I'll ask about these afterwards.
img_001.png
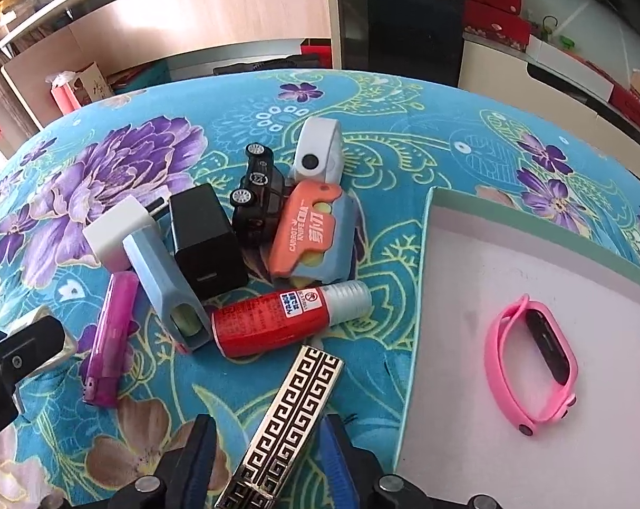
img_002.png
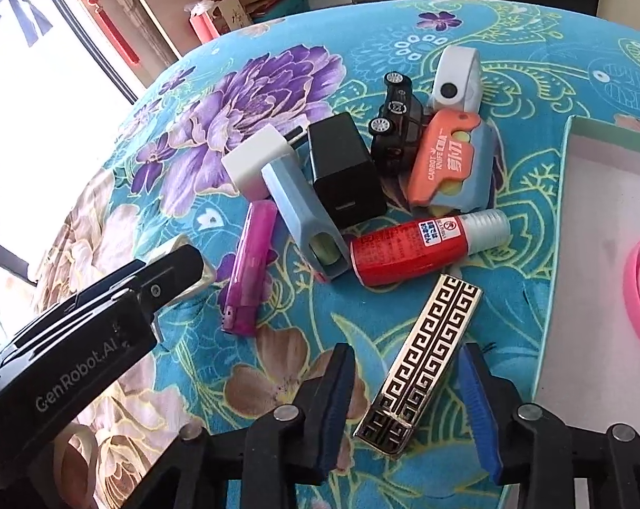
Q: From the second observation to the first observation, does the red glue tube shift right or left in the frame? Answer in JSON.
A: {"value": "left"}
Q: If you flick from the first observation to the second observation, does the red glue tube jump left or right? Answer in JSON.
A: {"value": "right"}
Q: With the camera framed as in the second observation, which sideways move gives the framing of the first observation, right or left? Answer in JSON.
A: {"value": "right"}
